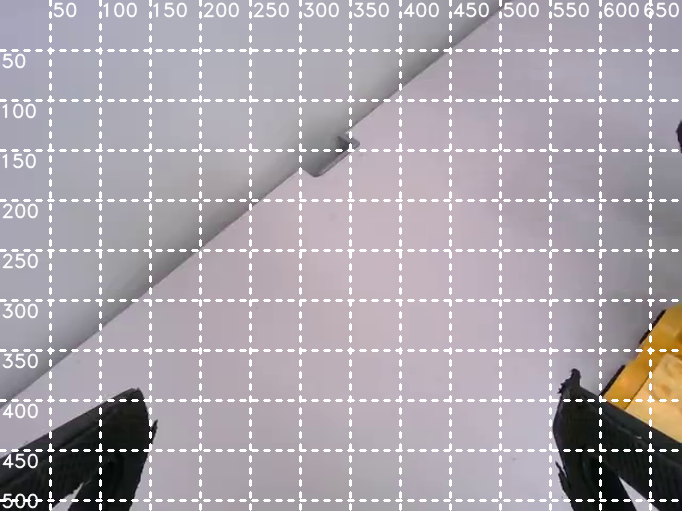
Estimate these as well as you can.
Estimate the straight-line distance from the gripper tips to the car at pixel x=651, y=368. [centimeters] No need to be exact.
23 cm
